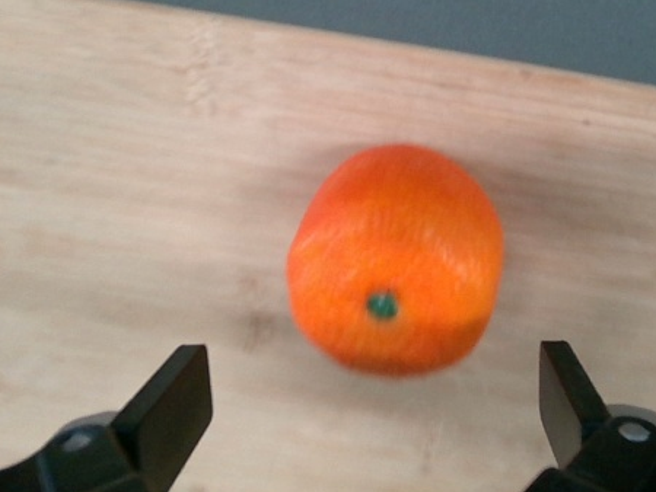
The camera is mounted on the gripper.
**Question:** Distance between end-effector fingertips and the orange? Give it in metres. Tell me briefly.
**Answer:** Distance from the fingertips to the orange: 0.042 m.

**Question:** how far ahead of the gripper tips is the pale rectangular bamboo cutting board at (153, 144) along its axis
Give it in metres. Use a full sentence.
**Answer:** To be level with the pale rectangular bamboo cutting board, the gripper must still advance 0.047 m.

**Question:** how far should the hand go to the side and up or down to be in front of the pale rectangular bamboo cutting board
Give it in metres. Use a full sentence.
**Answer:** The sideways and vertical offset from the gripper's axis to the pale rectangular bamboo cutting board is 0.084 m left and 0.066 m up.

